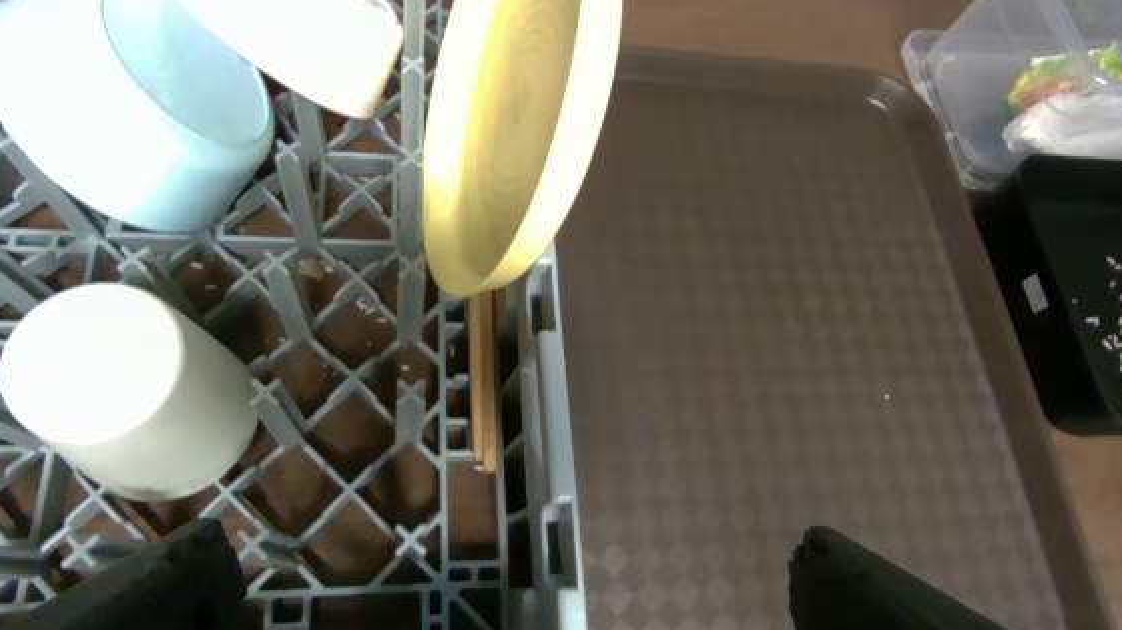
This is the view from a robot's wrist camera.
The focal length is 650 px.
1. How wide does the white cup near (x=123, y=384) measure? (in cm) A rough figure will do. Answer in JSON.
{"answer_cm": 6}
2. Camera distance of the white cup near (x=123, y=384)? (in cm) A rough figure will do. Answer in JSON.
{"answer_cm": 22}
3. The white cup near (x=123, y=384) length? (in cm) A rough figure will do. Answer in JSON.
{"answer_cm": 10}
